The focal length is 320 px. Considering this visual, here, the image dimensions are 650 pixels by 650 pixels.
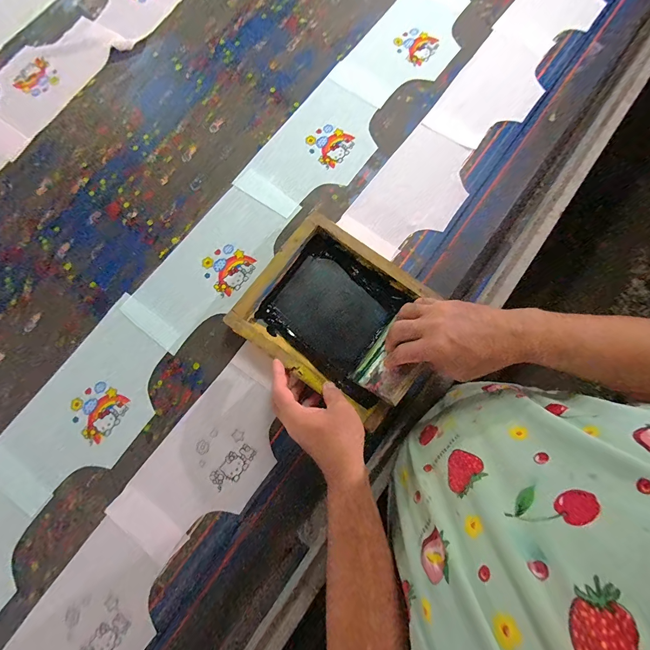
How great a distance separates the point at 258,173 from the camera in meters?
0.57

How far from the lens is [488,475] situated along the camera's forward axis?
309mm

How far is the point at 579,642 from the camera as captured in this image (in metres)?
0.18

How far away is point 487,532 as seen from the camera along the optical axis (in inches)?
10.51

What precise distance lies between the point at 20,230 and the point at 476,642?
31.65 inches

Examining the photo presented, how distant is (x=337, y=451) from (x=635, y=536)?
0.829 ft

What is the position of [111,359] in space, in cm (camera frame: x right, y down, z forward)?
(-33.3, 5.4, 50.1)

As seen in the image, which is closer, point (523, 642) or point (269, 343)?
point (523, 642)

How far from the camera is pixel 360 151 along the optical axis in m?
0.58

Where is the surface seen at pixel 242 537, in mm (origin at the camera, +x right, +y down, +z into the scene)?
(-116, 300, 454)

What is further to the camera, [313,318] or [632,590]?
[313,318]

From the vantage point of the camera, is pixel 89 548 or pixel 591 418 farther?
pixel 89 548

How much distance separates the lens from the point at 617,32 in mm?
672

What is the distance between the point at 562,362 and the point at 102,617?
67.3cm

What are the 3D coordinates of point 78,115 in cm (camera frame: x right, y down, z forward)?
(-45.3, -38.4, 58.9)

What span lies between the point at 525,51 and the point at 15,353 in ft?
3.48

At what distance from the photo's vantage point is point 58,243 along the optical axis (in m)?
0.55

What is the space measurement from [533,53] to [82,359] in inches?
38.83

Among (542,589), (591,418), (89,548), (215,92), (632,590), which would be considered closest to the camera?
(632,590)

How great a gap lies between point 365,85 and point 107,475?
0.79 meters

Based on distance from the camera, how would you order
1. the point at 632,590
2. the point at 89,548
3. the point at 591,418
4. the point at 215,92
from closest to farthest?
the point at 632,590 → the point at 591,418 → the point at 89,548 → the point at 215,92

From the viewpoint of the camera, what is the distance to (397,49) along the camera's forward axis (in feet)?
2.04

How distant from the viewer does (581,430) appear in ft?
0.93
